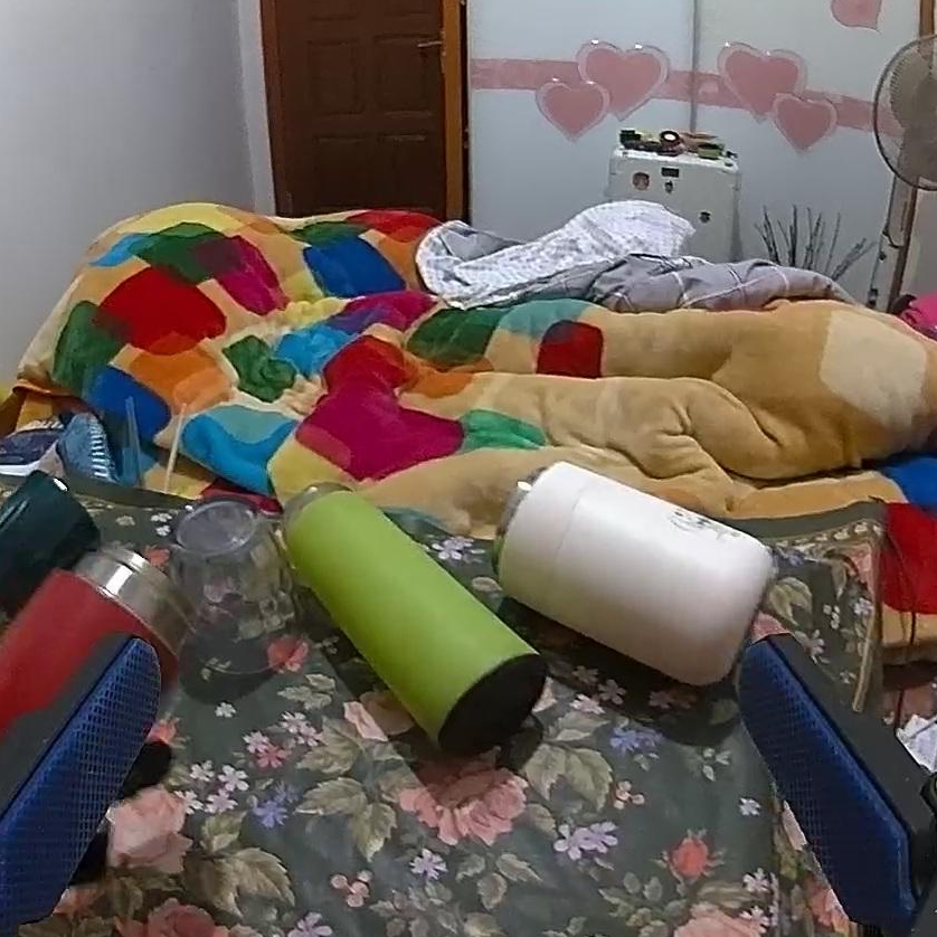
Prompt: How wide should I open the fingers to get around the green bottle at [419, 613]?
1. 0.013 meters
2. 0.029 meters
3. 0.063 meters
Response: 3. 0.063 meters

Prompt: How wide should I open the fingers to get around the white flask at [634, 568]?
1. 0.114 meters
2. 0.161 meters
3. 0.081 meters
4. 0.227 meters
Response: 3. 0.081 meters

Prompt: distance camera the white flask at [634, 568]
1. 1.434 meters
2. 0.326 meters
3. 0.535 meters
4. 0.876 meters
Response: 2. 0.326 meters

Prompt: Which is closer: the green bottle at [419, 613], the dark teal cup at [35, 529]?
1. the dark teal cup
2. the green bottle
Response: 2. the green bottle

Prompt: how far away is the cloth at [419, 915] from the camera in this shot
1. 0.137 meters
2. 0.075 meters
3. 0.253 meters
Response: 3. 0.253 meters

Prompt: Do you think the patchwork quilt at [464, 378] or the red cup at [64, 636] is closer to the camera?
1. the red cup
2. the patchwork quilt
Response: 1. the red cup

